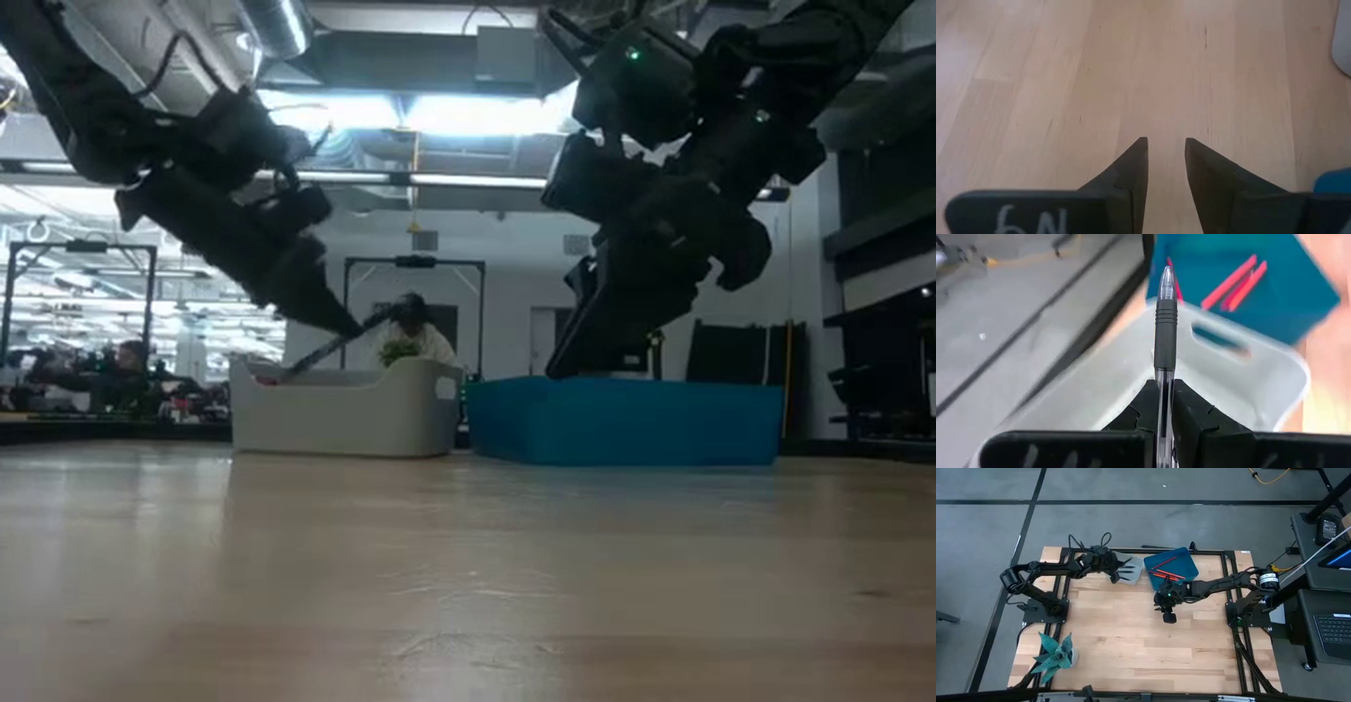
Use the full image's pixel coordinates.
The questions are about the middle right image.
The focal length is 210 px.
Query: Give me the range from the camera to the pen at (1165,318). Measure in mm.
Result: 105 millimeters
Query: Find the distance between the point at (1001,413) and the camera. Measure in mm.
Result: 1174 millimeters
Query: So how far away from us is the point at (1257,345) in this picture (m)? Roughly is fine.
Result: 0.17 meters
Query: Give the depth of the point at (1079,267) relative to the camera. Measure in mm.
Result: 2043 millimeters
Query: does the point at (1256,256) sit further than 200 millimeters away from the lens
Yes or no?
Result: yes
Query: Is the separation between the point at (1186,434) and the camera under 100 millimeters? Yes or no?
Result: yes
